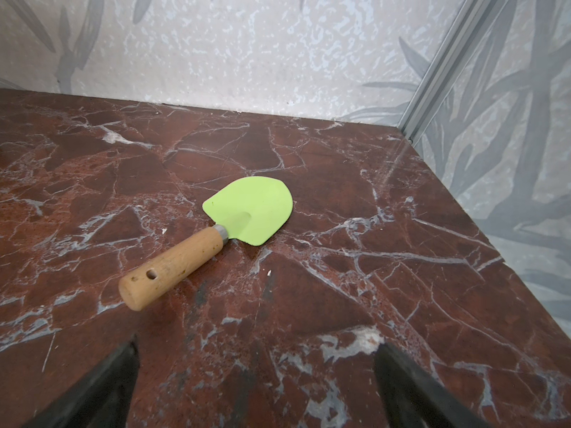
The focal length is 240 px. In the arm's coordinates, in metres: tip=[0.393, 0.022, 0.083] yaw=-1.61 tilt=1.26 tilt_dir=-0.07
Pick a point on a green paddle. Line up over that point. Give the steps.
Green paddle: at (249, 208)
Going straight down, the gripper lands at: (238, 398)
Offset right in the picture ≈ 0.004 m
Offset up in the picture ≈ 0.146 m
Picture right, in the arm's axes = (cos(yaw), sin(yaw)) = (cos(-1.61), sin(-1.61)) = (-0.039, -0.999)
Picture up, in the arm's axes = (-sin(yaw), cos(yaw)) = (0.999, -0.039)
Move = offset right · picture right + offset up · picture up = 0.004 · (-0.039, -0.999) + 0.146 · (0.999, -0.039) = (0.146, -0.010) m
Target = tip + move = (0.393, 0.022) + (0.146, -0.010) = (0.539, 0.012) m
Length of the move = √(0.146² + (-0.010)²) = 0.146 m
Lined up before the move (within 0.02 m)? 0.146 ≥ 0.02, so no
